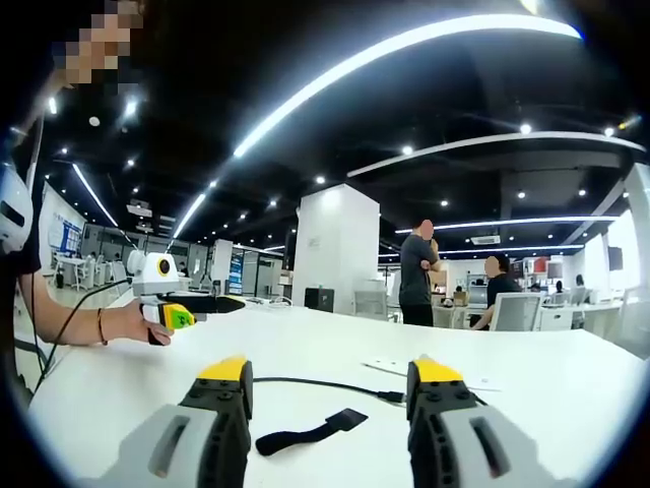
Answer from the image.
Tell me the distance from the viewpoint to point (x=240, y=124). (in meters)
2.158 meters
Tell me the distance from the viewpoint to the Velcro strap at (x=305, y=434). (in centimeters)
16.5 centimeters
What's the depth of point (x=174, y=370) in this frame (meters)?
0.239 meters
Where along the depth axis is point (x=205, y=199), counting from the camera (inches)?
162.0 inches
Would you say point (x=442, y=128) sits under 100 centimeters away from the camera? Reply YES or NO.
NO
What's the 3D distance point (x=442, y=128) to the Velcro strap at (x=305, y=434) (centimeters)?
288.1 centimeters
